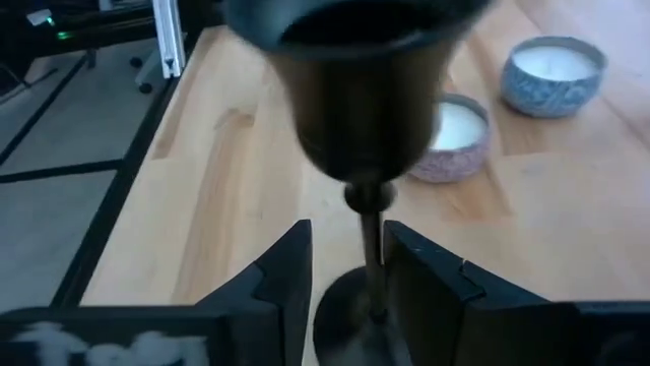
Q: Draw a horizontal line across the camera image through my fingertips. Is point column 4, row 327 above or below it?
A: Point column 4, row 327 appears below the fingertips in the camera image.
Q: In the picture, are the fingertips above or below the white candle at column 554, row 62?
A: The fingertips appear below the white candle at column 554, row 62 in the picture.
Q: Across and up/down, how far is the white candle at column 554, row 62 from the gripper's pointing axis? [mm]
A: Move the gripper 155 millimetres right and 53 millimetres up.
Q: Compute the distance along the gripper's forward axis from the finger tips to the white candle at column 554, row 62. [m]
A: I'd say 0.154 metres.
